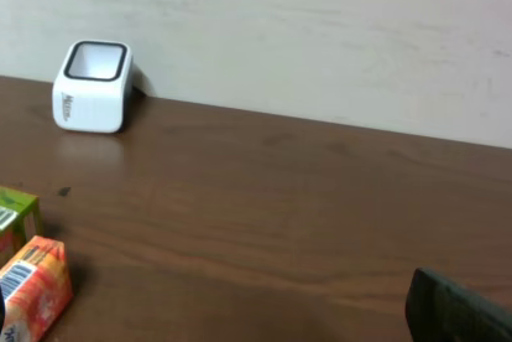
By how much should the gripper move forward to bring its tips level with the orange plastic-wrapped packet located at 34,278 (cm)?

Counting only the direction the gripper points, the orange plastic-wrapped packet located at 34,278 is ahead of the jaw tips by 12 cm.

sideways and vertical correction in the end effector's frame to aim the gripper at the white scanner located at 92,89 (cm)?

In the gripper's frame, pointing the fingers straight at the white scanner located at 92,89 calls for a shift of 13 cm to the left and 5 cm down.

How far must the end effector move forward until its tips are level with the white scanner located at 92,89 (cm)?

Along where the gripper points, the separation between its tips and the white scanner located at 92,89 is 40 cm.

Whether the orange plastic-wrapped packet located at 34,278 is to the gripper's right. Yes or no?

no

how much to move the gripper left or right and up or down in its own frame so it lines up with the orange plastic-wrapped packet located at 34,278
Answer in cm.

To line the gripper up with the orange plastic-wrapped packet located at 34,278 in its own frame, it should move 10 cm to the left and 9 cm down.

